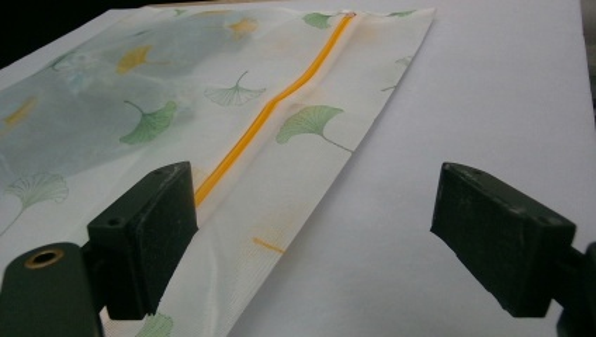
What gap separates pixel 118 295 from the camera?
67mm

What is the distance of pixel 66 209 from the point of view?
238 mm

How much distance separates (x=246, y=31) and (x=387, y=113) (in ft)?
0.718

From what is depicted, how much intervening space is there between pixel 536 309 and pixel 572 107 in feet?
0.617

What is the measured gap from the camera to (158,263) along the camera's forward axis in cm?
7.4

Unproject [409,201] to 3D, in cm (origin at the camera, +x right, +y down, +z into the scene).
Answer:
(6.4, 1.8, 17.4)

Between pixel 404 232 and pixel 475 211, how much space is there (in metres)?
0.083

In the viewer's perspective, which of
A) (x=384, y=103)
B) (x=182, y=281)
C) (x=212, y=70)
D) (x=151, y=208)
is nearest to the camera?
(x=151, y=208)

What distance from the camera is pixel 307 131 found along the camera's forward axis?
0.772ft

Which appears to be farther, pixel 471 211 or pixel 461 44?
pixel 461 44

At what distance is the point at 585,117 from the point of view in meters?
0.186

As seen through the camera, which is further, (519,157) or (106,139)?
(106,139)

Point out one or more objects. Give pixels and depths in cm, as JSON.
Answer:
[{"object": "zipper", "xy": [263, 115], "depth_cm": 25.6}]

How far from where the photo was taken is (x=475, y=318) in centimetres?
12.7

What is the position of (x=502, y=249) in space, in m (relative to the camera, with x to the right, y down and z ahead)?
(0.050, 0.020, 0.074)

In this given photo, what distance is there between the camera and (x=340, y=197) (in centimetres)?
18.7

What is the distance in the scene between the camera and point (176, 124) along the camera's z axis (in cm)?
27.9
